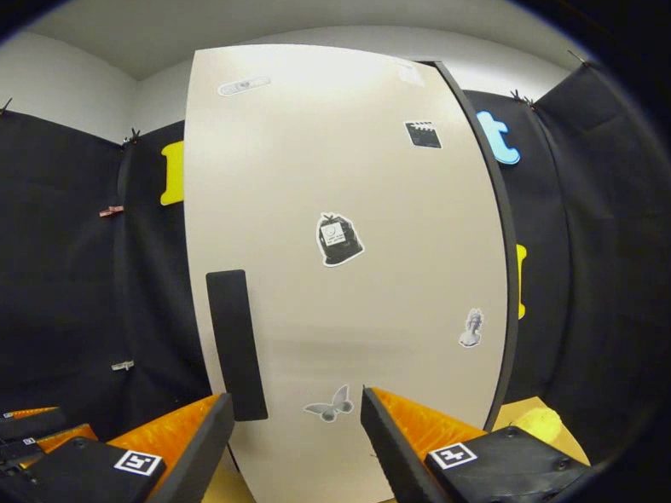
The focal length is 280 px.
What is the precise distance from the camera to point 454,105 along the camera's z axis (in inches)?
11.59

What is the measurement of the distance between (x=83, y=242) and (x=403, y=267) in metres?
1.10

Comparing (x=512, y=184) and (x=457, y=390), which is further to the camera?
(x=512, y=184)

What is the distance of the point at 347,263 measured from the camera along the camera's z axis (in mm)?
283

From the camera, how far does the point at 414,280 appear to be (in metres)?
0.28

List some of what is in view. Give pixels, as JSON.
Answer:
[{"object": "handle", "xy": [235, 342]}]

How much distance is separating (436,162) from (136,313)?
1.01 meters

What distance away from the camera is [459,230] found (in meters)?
0.29

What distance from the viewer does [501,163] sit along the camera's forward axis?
0.79 metres

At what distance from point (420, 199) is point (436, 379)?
235mm

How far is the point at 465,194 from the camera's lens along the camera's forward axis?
0.943 feet

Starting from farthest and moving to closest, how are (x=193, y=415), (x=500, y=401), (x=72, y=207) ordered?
1. (x=72, y=207)
2. (x=500, y=401)
3. (x=193, y=415)

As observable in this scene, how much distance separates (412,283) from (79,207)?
45.69 inches

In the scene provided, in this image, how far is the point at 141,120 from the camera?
0.88m

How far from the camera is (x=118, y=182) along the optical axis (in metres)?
0.83

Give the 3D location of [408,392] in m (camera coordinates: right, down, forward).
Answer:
(0.094, 0.184, 0.278)

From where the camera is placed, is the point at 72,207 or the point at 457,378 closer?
the point at 457,378

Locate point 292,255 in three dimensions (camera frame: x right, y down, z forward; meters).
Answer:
(-0.045, 0.004, 0.281)
